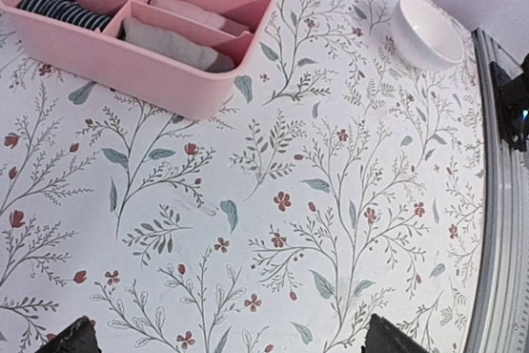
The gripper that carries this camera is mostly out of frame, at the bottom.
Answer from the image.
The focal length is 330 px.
**Question:** Given the gripper's current pointing direction, how far ahead of the fingertips is the striped cloth seen at 52,3 (cm)?
**Answer:** 21.5

**Question:** which direction should the robot hand go, and how much, to face the striped cloth seen at 52,3 straight on
(in cm) Count right and up as positive.
**Answer:** [-16.1, +12.6]

